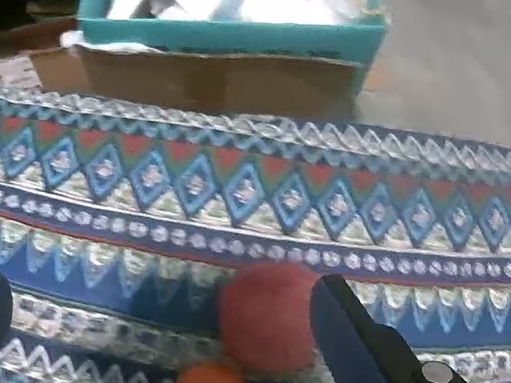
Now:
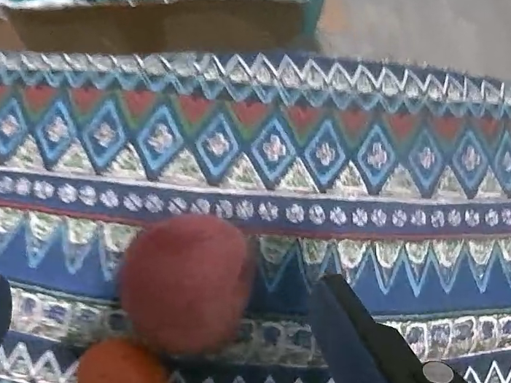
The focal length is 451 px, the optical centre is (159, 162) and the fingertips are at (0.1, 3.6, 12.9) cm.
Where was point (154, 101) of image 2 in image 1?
[241, 158]
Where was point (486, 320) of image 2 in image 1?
[501, 355]
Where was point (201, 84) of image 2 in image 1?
[280, 146]
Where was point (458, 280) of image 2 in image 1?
[480, 321]
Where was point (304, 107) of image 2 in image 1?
[364, 171]
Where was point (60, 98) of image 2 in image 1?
[155, 148]
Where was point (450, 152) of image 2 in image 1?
[479, 214]
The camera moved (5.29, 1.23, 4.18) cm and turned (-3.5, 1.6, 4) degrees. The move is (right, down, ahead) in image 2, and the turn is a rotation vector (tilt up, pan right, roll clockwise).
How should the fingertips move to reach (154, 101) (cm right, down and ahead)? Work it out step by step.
Same point in image 1: (241, 158)
Lens distortion: small
Corrected for the turn = (241, 158) rotated by (3.5, -1.6, -4) degrees = (227, 125)
Parallax in x = 227 − 154 = 73 px
Pixels from centre = 227 − 159 = 68 px
Depth = (focal length × move right − pixels from centre × move ahead) ÷ parallax = (451 × 5.29 − 68 × 4.18) ÷ 73 = (2385.79 − 284.24) ÷ 73 = 2101.55 ÷ 73 = 28.8 cm
Right of the camera = (x − centre x) × depth ÷ focal length = (154 − 159) × 28.8 ÷ 451 = -0.3 cm
Down from the camera = (y − centre y) × depth ÷ focal length = (101 − 162) × 28.8 ÷ 451 = -3.9 cm
Offset = (right, down, depth) − fingertips = (-0.3, -3.9, 28.8) − (0.1, 3.6, 12.9) = (-0.4, -7.5, 15.9) cm
If I closed now, would that point be between the fingertips? no
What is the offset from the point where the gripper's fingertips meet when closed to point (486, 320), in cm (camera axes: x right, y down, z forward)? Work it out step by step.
Same point in image 1: (501, 355)
Lens distortion: too large to triangulate
Depth ≈ 21.4 cm
Right of the camera ≈ 20.5 cm
Down from the camera ≈ 10.0 cm
Offset = (right, down, depth) − fingertips = (20.5, 10.0, 21.4) − (0.1, 3.6, 12.9) = (20.4, 6.4, 8.5) cm
If I closed now, would that point be between the fingertips? no
